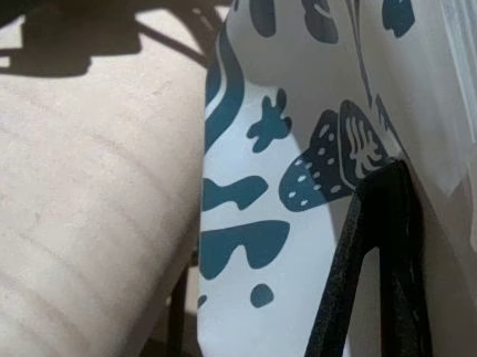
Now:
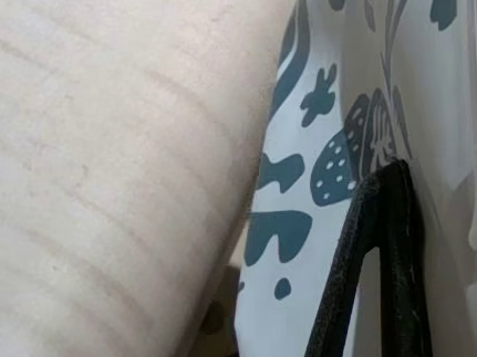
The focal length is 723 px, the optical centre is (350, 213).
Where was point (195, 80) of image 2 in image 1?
[135, 143]
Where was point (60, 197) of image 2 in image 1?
[14, 239]
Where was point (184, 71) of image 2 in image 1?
[126, 135]
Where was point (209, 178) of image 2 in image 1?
[144, 225]
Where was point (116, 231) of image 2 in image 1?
[60, 268]
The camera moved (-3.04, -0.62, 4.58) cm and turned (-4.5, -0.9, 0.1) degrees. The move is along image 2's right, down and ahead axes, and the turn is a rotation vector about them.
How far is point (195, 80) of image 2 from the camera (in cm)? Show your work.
Same point in image 1: (135, 143)
Lens distortion: small
Corrected for the turn = (135, 143) rotated by (4.5, 0.9, -0.1) degrees = (145, 86)
Parallax in x = 145 - 195 = -50 px
Pixels from centre = 145 - 350 = -205 px
Depth = (focal length * move right - pixels from centre * move ahead) / parallax = (723 * (-3.04) - (-205) * 4.58) / (-50) = (-2197.92 - (-938.9)) / (-50) = -1259.02 / (-50) = 25.2 cm
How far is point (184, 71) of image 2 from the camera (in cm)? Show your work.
Same point in image 1: (126, 135)
Lens distortion: small
Corrected for the turn = (126, 135) rotated by (4.5, 0.9, -0.1) degrees = (136, 78)
Parallax in x = 136 - 184 = -48 px
Pixels from centre = 136 - 350 = -214 px
Depth = (focal length * move right - pixels from centre * move ahead) / parallax = (723 * (-3.04) - (-214) * 4.58) / (-48) = (-2197.92 - (-980.12)) / (-48) = -1217.8 / (-48) = 25.4 cm
